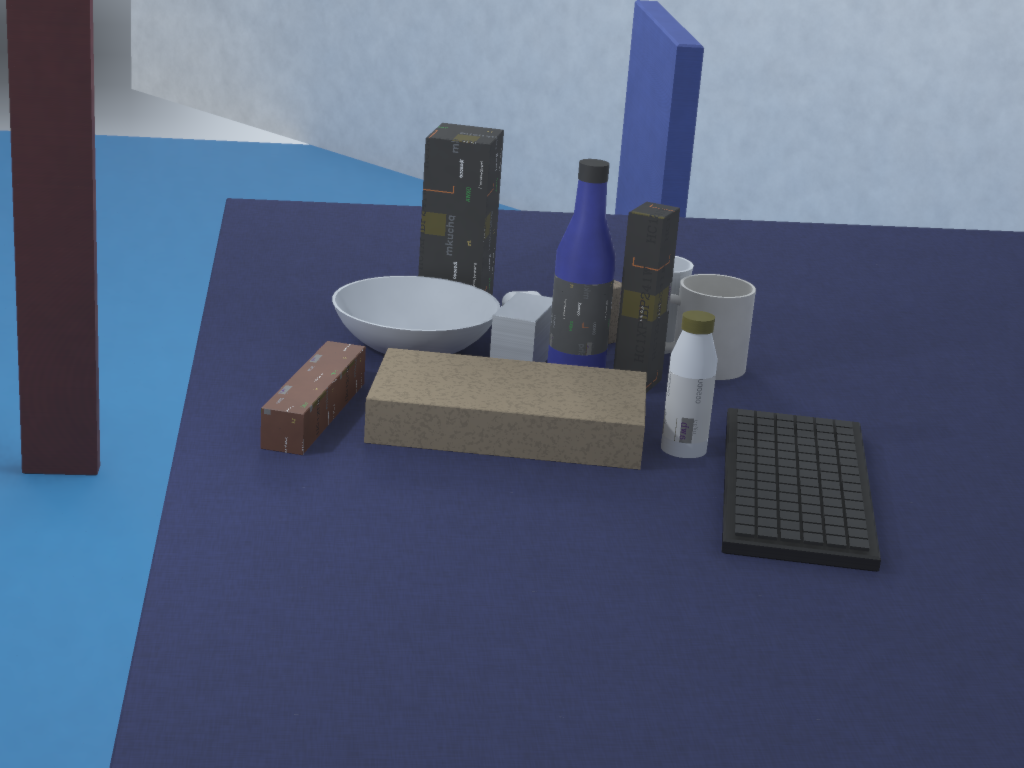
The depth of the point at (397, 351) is 1.73 m.
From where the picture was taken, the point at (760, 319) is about 2.04 m away.
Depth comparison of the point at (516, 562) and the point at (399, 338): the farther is the point at (399, 338).
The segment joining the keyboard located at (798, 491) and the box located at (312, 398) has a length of 0.45 m.
